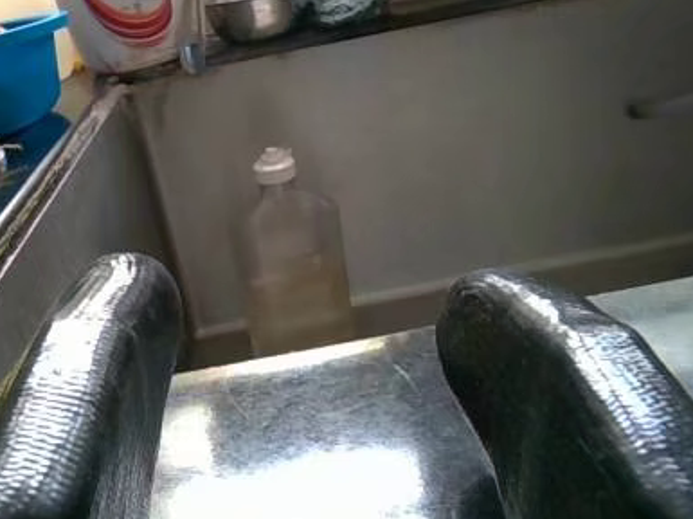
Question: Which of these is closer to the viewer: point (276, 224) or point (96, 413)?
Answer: point (96, 413)

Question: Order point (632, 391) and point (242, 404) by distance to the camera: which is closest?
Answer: Pretty sure it's point (632, 391).

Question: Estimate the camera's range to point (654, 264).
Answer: The depth is 65.2 centimetres.

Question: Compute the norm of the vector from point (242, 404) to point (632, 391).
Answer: I'd say 8.2 centimetres.

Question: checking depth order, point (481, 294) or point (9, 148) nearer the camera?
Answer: Point (481, 294) is nearer the lens.

